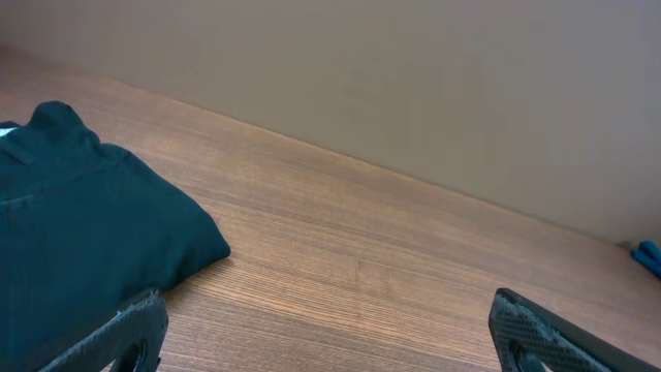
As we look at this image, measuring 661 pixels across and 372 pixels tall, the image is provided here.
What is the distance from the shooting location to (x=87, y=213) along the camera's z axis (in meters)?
0.282

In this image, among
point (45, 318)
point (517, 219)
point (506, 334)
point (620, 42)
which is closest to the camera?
point (506, 334)

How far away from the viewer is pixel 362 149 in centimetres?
61.5

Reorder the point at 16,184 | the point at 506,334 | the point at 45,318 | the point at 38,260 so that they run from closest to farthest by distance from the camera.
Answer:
the point at 506,334 → the point at 45,318 → the point at 38,260 → the point at 16,184

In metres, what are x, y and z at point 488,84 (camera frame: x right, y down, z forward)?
(0.253, -0.167, 0.541)

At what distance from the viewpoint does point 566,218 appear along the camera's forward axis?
26.72 inches

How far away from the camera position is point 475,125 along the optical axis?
58.1 cm

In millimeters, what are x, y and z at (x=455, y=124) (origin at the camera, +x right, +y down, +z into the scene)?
(215, -108, 581)

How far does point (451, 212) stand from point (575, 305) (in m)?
0.213

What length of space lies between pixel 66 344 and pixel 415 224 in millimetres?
471

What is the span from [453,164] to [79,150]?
56.2cm

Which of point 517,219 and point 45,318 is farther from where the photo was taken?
point 517,219

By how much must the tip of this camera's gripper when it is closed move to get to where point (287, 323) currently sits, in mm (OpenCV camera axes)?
(-37, 83, 190)

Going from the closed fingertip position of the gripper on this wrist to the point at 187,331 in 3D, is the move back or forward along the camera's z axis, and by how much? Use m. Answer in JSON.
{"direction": "forward", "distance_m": 0.155}

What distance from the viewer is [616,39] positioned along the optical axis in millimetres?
499

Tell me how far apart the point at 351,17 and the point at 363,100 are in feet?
0.427

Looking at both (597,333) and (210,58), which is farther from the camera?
(210,58)

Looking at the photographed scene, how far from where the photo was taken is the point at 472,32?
0.502 m

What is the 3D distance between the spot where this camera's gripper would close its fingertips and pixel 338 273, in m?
0.268

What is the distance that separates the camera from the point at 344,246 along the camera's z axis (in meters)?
0.400

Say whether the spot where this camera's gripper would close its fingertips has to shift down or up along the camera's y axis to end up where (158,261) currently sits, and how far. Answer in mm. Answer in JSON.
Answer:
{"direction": "down", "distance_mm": 28}

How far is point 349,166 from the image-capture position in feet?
1.930

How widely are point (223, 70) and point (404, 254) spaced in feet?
1.331

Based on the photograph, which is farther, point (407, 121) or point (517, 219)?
point (517, 219)

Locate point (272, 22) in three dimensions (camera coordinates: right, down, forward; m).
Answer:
(-0.091, -0.250, 0.506)

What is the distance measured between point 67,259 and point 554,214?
77.7 centimetres

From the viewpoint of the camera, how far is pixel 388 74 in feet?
1.776
